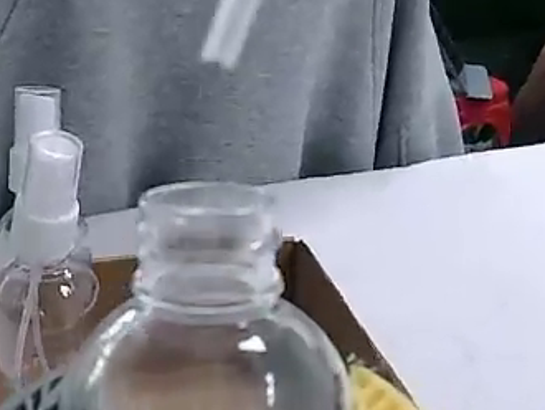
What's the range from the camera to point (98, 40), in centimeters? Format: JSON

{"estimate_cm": 45.7}

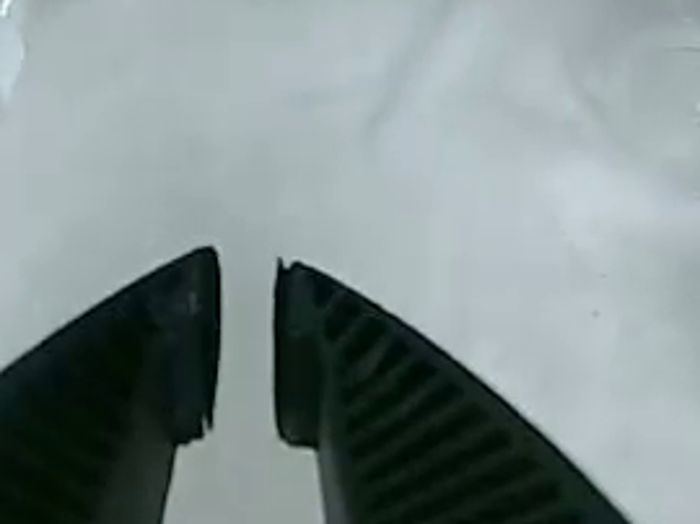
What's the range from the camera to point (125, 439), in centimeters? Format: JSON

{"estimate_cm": 10.7}

